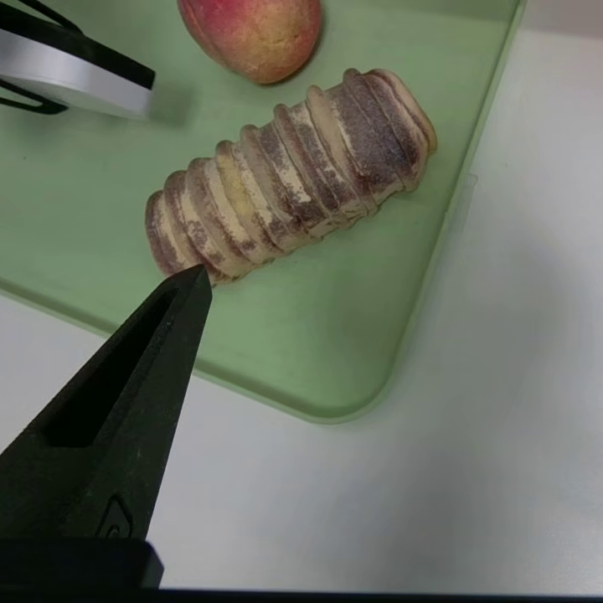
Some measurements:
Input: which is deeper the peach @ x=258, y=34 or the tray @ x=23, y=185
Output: The tray.
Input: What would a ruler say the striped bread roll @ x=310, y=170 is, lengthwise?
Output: ~5.8 inches.
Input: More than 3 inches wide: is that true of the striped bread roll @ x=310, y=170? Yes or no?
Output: No.
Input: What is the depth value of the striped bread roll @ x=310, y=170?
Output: ~9.8 inches.
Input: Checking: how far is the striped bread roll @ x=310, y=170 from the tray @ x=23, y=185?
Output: ~8.8 inches.
